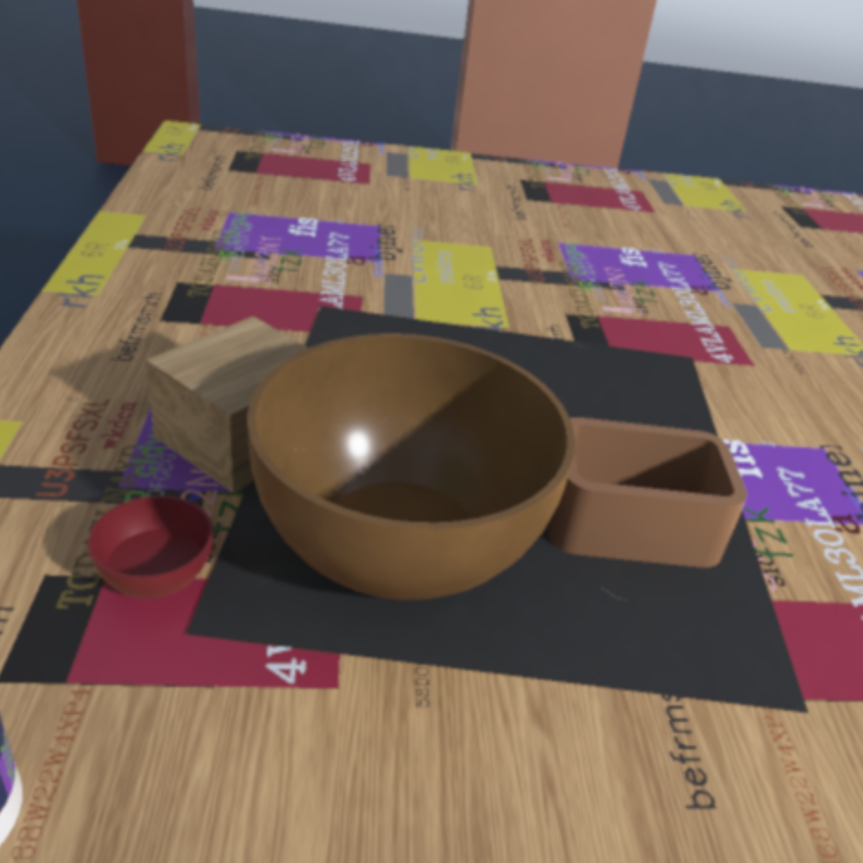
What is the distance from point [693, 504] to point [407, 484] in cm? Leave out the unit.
16.7

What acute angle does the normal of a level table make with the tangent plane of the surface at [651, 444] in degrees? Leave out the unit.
0

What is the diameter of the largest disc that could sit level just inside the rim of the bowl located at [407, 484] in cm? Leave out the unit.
15.7

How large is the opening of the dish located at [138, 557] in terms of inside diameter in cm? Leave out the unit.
5.6

